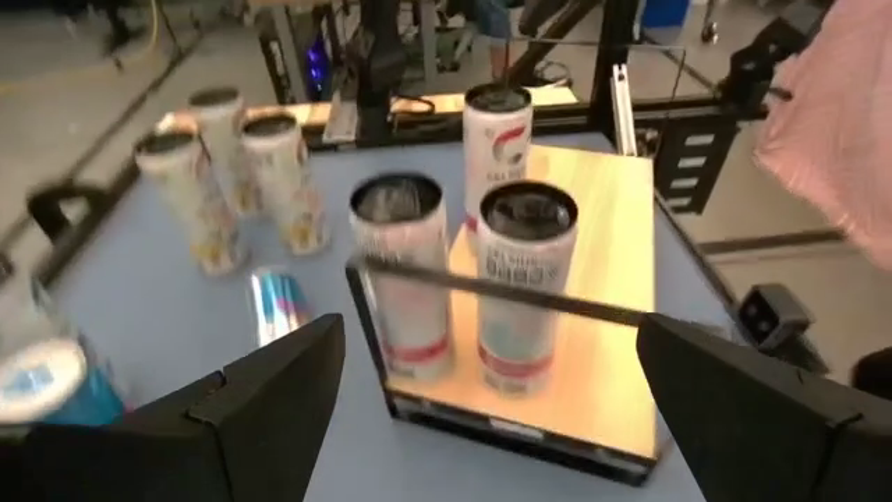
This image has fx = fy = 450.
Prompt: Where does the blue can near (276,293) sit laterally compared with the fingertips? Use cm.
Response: Left 17.0 cm.

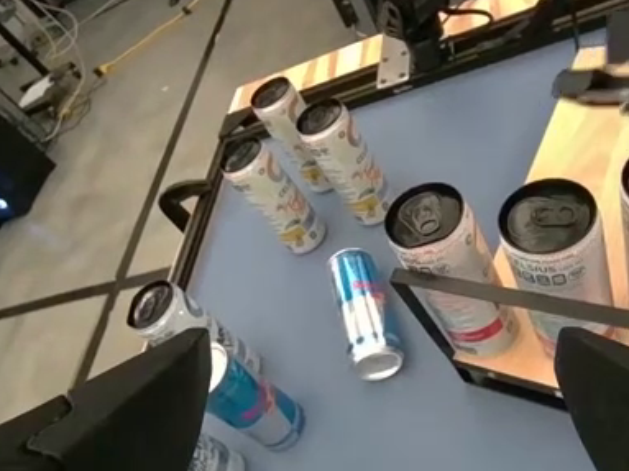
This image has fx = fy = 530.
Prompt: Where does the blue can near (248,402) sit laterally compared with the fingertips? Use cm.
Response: Left 8.5 cm.

